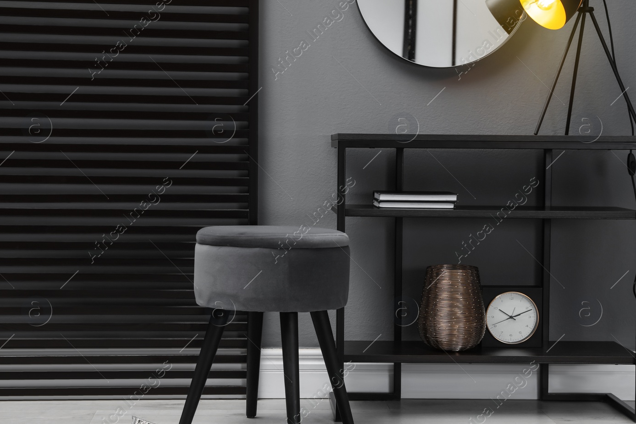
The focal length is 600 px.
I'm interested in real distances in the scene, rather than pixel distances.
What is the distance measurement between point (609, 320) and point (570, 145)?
2.40 ft

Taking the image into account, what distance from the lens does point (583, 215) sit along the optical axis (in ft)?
6.02

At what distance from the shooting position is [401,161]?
2040 mm

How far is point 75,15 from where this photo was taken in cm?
203

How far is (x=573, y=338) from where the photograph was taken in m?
2.17

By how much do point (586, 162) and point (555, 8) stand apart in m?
0.55

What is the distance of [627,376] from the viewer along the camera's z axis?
2.17 metres

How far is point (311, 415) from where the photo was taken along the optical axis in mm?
1937

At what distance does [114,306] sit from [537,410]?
1.49 meters

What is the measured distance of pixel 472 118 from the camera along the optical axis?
2.15 metres

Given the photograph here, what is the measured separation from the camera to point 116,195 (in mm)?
2068

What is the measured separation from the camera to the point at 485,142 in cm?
184

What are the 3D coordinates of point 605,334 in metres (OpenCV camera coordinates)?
(1.04, 0.44, 2.18)

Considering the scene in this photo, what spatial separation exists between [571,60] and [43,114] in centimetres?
186

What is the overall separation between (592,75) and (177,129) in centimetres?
149

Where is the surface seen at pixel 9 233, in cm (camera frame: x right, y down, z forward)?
(-105, 7, 204)

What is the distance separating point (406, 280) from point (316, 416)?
566 millimetres

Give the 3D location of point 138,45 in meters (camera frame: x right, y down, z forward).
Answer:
(-0.61, -0.57, 2.06)

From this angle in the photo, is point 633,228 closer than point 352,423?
No

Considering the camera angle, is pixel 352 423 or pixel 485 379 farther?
pixel 485 379
